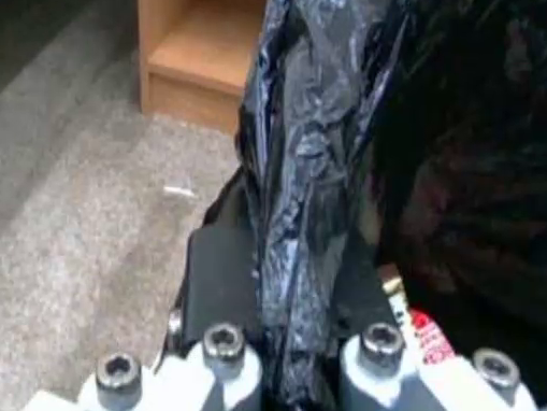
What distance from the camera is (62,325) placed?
529 mm

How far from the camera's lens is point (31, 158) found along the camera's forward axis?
0.70m

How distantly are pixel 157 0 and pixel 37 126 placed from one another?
0.22 m

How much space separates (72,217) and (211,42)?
307 mm

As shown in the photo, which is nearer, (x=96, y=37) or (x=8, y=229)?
(x=8, y=229)

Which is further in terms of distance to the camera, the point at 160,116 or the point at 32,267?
the point at 160,116

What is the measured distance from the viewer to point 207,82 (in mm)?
745

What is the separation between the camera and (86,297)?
0.56 m

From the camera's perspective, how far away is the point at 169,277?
0.58 metres

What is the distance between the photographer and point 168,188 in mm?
681

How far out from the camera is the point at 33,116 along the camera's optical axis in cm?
75.8

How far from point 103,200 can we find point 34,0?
52.1cm

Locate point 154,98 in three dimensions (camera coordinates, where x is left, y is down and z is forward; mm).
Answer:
(182, -121, 787)

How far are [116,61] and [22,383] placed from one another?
506 millimetres

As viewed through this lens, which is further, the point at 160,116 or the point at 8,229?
the point at 160,116

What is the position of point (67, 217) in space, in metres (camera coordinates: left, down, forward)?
(0.256, 0.011, 0.630)

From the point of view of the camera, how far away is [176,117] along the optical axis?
0.79 meters
